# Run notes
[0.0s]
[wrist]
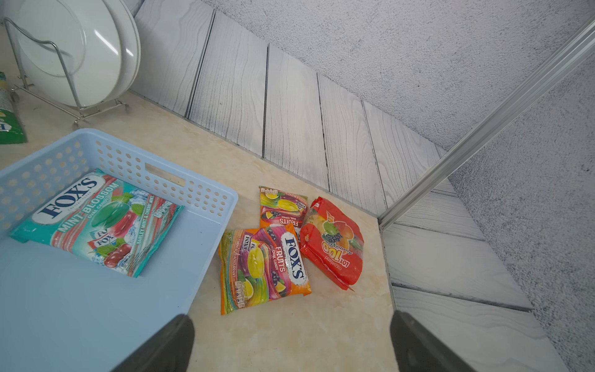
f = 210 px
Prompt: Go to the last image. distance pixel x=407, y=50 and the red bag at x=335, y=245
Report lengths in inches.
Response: As the crow flies, pixel x=407, y=50 to the red bag at x=335, y=245 is 15.7 inches.

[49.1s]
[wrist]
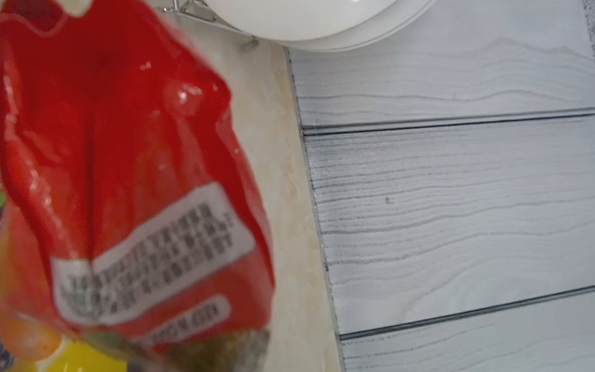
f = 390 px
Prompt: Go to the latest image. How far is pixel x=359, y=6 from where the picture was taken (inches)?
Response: In camera coordinates, pixel x=359, y=6 has a depth of 10.0 inches.

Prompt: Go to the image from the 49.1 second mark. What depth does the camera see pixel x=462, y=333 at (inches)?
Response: The range from the camera to pixel x=462, y=333 is 16.0 inches.

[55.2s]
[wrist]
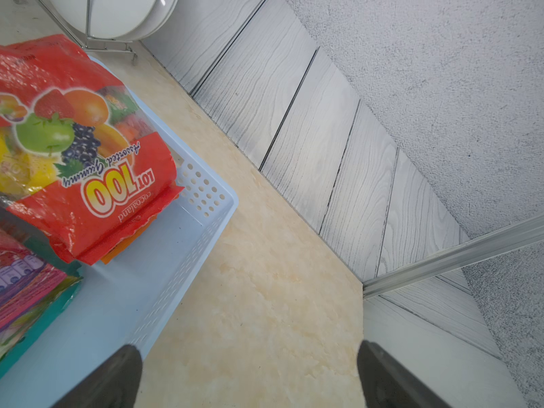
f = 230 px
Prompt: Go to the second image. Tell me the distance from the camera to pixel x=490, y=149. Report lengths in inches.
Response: As far as I can tell, pixel x=490, y=149 is 14.8 inches from the camera.

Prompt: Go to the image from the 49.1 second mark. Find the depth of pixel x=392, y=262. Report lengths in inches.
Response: Looking through the camera, pixel x=392, y=262 is about 16.8 inches away.

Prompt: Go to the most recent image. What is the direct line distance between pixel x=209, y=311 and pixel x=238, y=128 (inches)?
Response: The segment joining pixel x=209, y=311 and pixel x=238, y=128 has a length of 15.2 inches.

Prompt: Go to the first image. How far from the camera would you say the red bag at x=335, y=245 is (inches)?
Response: The red bag at x=335, y=245 lies at roughly 16.7 inches from the camera.

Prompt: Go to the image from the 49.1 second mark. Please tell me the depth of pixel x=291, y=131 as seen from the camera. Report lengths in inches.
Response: Measured from the camera, pixel x=291, y=131 is 16.6 inches away.

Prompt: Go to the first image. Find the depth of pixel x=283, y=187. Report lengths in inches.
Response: The depth of pixel x=283, y=187 is 21.4 inches.

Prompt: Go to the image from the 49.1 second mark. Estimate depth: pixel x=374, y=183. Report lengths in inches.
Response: From the lens, pixel x=374, y=183 is about 16.7 inches away.

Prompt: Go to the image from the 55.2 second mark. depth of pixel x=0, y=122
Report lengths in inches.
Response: The depth at pixel x=0, y=122 is 5.9 inches.

